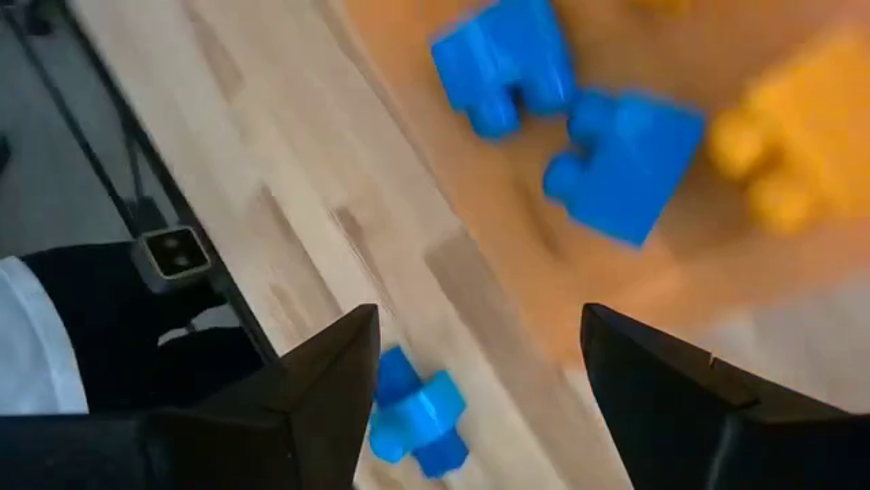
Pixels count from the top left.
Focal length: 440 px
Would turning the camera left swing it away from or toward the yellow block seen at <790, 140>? away from
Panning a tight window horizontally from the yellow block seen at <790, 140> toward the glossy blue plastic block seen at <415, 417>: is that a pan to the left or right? left
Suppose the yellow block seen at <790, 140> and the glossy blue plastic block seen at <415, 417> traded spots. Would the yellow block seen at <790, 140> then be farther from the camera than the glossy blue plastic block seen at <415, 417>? yes
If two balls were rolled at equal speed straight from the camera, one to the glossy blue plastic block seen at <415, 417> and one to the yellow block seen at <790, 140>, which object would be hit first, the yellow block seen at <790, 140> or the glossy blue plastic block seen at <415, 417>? the yellow block
